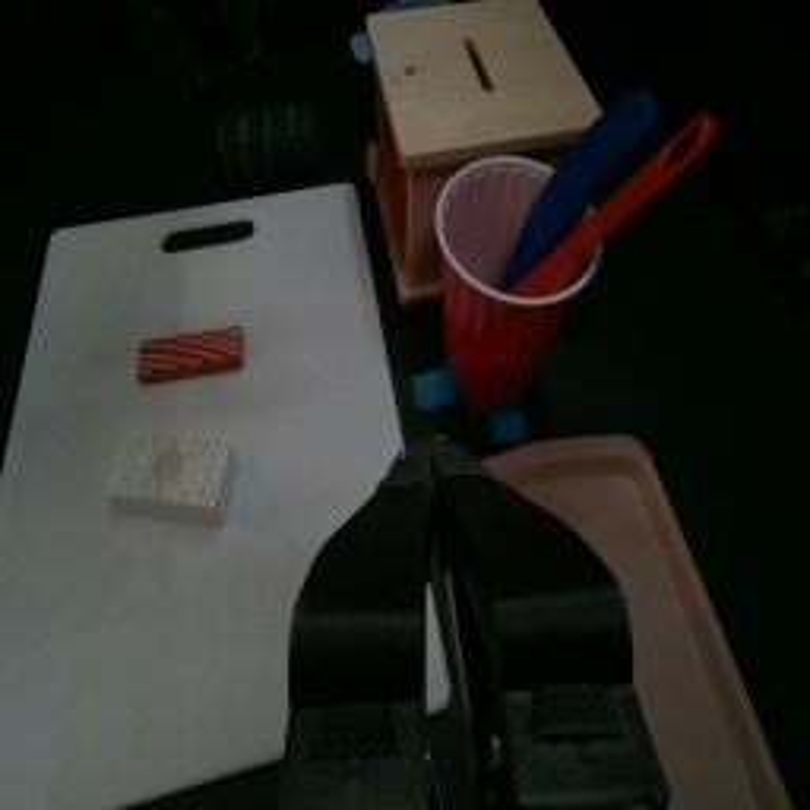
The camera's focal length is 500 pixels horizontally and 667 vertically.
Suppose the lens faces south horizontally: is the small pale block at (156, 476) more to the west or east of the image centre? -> east
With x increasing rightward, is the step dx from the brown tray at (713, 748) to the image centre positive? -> no
